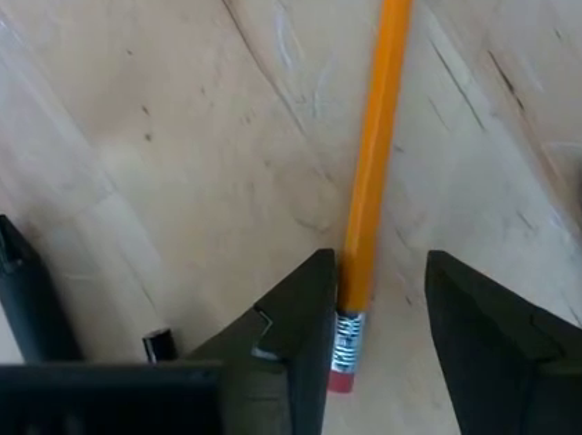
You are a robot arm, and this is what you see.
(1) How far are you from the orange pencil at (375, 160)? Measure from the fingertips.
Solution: From the end effector fingertips to the orange pencil at (375, 160) it is 26 mm.
